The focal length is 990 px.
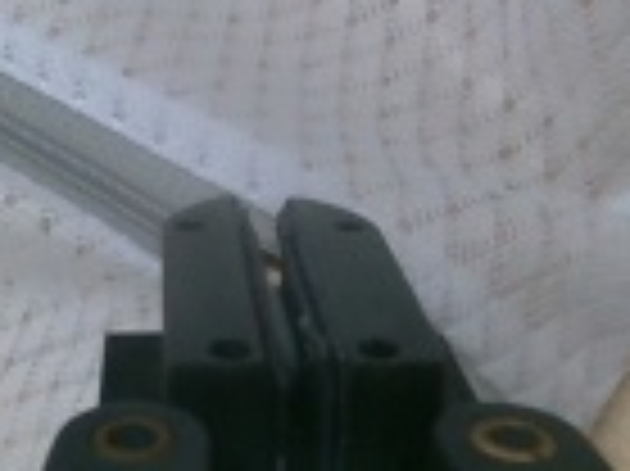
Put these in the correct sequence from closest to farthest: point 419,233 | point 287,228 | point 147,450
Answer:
point 147,450
point 287,228
point 419,233

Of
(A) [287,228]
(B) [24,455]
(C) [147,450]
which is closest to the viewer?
(C) [147,450]

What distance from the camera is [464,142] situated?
129mm

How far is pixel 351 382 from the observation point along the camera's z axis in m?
0.075

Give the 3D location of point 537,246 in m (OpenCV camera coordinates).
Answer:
(0.025, 0.001, 0.118)

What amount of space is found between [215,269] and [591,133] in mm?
58

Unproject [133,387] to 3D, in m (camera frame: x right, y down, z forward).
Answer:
(-0.015, 0.013, 0.081)

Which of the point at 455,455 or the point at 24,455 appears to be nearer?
the point at 455,455

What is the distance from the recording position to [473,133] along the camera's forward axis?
0.424 ft

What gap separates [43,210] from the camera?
0.153 m

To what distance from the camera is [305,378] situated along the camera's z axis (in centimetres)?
8.1

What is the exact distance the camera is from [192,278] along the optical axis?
88 mm

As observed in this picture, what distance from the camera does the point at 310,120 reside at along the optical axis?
0.443 ft

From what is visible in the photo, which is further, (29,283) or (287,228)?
(29,283)

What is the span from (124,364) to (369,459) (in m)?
0.022

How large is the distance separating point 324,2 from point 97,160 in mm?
46

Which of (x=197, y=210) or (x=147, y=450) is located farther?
(x=197, y=210)

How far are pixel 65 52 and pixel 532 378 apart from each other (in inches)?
3.28

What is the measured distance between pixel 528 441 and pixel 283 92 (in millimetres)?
79

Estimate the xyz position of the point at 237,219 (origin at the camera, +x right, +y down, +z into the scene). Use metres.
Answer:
(-0.008, -0.002, 0.101)

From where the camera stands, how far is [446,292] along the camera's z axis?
116 mm

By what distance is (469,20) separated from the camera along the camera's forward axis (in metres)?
0.152

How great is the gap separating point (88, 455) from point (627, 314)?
7.3cm
